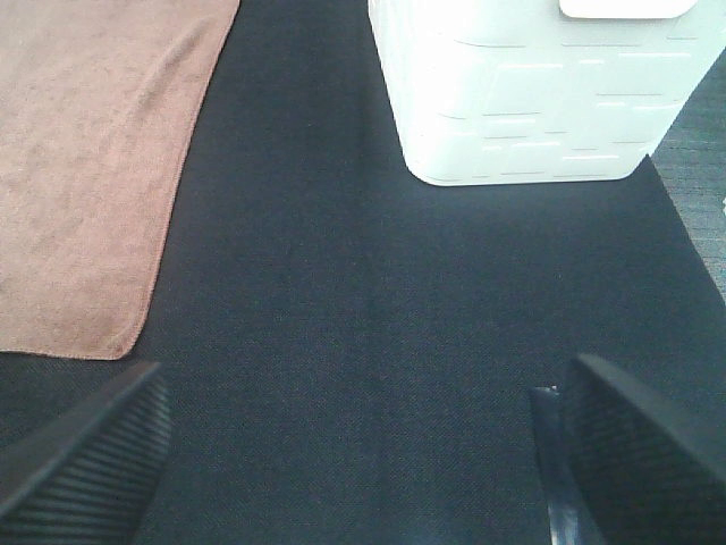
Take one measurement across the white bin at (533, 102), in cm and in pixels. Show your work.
True size ~ 24.3 cm
Opposite edges: (388, 93), (691, 93)
Apparent size = 691 - 388 = 303 px
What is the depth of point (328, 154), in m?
0.499
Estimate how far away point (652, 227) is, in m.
0.469
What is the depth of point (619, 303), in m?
0.420
